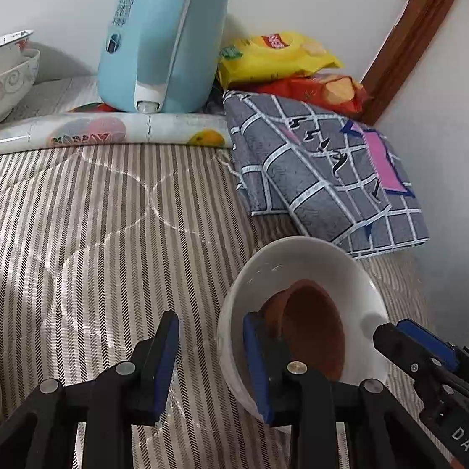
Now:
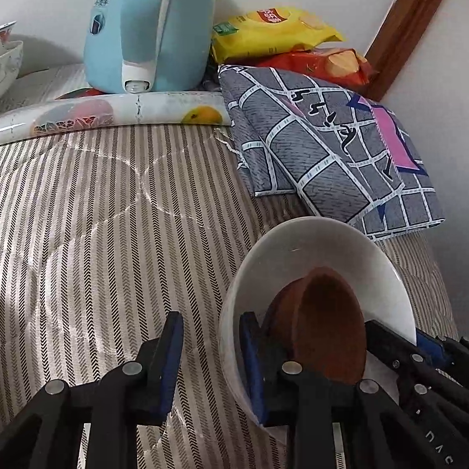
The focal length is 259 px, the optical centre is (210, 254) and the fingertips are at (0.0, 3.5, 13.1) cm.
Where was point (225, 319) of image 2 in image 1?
[223, 323]
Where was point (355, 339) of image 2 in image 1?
[336, 345]
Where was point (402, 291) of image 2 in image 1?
[381, 305]
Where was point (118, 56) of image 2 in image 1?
[132, 76]
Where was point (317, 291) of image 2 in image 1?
[300, 302]
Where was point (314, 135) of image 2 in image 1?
[307, 163]
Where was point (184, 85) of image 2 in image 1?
[190, 106]
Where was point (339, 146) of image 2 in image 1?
[330, 170]
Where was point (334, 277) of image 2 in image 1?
[316, 289]
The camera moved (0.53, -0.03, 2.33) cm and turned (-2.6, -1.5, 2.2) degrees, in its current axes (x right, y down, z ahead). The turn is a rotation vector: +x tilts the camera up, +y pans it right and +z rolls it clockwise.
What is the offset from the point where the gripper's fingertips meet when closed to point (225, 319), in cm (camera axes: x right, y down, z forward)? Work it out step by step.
Same point in image 1: (223, 323)
Lens distortion: small
Corrected for the turn = (223, 323) rotated by (2.6, 1.5, -2.2) degrees = (232, 310)
Parallax in y = 310 - 319 = -9 px, too small to triangulate
Depth: about 9.9 cm
Right of the camera = (x - centre x) * depth / focal length = (225 - 210) * 9.9 / 259 = 0.6 cm
Down from the camera = (y - centre y) * depth / focal length = (319 - 254) * 9.9 / 259 = 2.5 cm
Offset = (right, down, depth) - fingertips = (0.6, 2.5, 9.9) - (0.0, 3.5, 13.1) = (0.6, -1.0, -3.2) cm
Between the fingers? maybe
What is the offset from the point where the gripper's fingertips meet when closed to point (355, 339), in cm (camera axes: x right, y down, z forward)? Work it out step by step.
Same point in image 1: (336, 345)
Lens distortion: too large to triangulate
Depth: about 11.9 cm
Right of the camera: about 7.9 cm
Down from the camera: about 4.6 cm
Offset = (right, down, depth) - fingertips = (7.9, 4.6, 11.9) - (0.0, 3.5, 13.1) = (7.9, 1.1, -1.2) cm
Between the fingers? no
